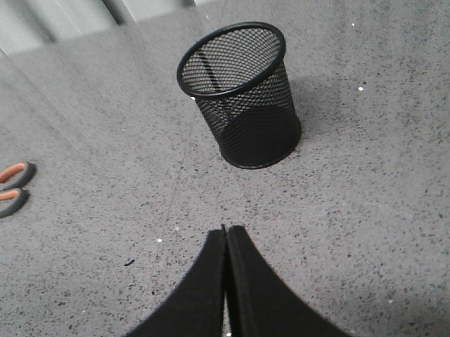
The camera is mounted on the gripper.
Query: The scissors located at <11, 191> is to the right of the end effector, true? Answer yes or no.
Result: No.
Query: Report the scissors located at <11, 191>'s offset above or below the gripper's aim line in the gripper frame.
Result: 10.3 cm down.
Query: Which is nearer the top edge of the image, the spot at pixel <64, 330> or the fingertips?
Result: The fingertips.
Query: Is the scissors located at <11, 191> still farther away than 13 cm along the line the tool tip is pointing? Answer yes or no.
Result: Yes.
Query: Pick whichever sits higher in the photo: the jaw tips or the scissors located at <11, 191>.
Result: The scissors located at <11, 191>.
